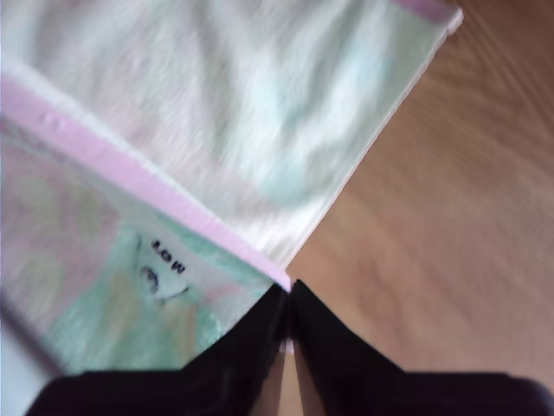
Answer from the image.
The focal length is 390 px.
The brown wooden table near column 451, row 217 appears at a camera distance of 24 centimetres.
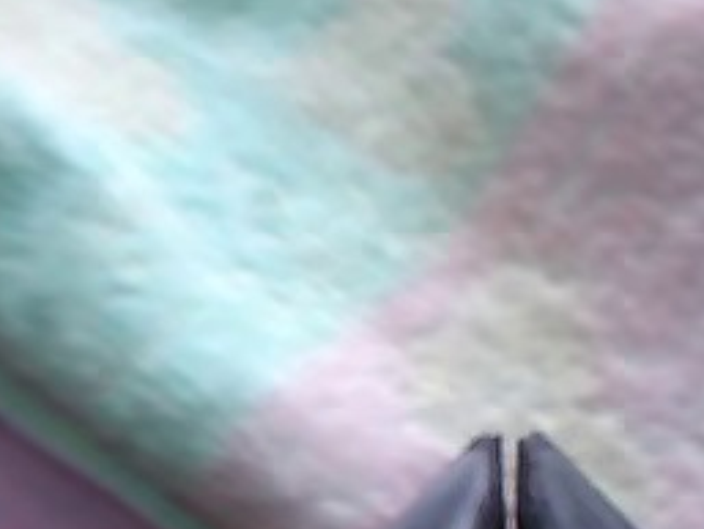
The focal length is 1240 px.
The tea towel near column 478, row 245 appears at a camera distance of 15 centimetres.
